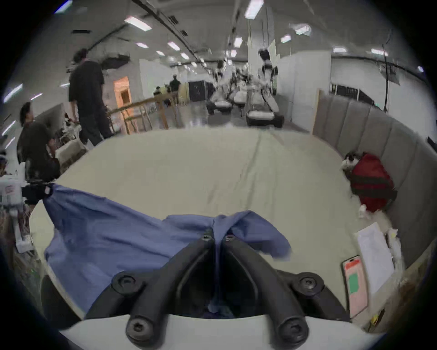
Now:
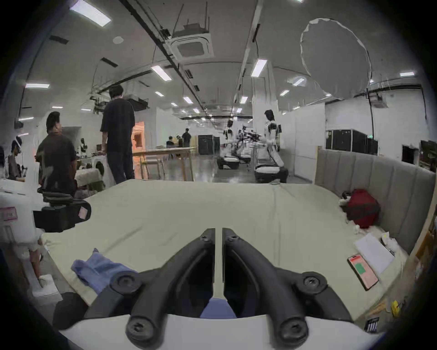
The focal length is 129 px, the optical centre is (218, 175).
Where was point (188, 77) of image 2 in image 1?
[172, 23]
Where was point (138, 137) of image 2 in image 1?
[125, 94]
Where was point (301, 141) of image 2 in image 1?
[300, 88]
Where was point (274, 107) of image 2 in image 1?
[271, 48]
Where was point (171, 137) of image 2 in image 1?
[158, 88]
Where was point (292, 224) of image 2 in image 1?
[272, 188]
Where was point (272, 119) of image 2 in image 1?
[267, 59]
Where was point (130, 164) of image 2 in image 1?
[106, 125]
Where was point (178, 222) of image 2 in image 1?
[126, 184]
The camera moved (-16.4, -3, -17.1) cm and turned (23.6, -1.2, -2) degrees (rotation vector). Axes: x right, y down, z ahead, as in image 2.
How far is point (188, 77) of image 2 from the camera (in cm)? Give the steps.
Match in image 1: (172, 23)
Lens distortion: too large to triangulate
Depth by eye ≈ 606.7 cm
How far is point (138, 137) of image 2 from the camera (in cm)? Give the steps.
Match in image 1: (125, 94)
Lens distortion: too large to triangulate
Depth by eye ≈ 641.4 cm
